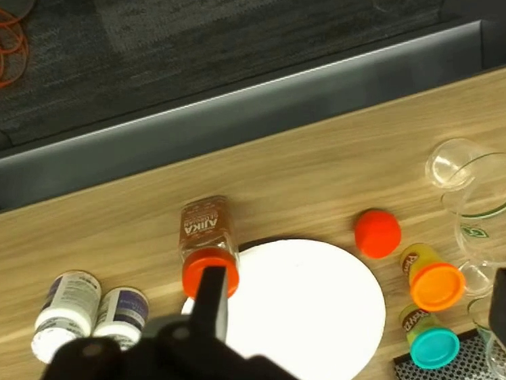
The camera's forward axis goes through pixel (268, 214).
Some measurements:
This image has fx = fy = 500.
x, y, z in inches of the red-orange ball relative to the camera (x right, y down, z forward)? (3.9, 0.7, 17.9)
